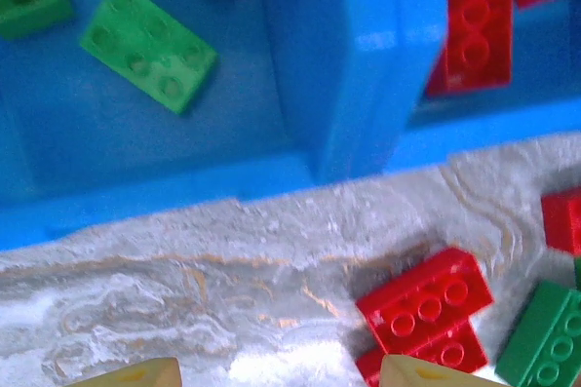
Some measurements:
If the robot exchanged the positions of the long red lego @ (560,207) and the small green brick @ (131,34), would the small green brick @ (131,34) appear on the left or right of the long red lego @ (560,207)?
right

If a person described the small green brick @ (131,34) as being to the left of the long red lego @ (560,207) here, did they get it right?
yes

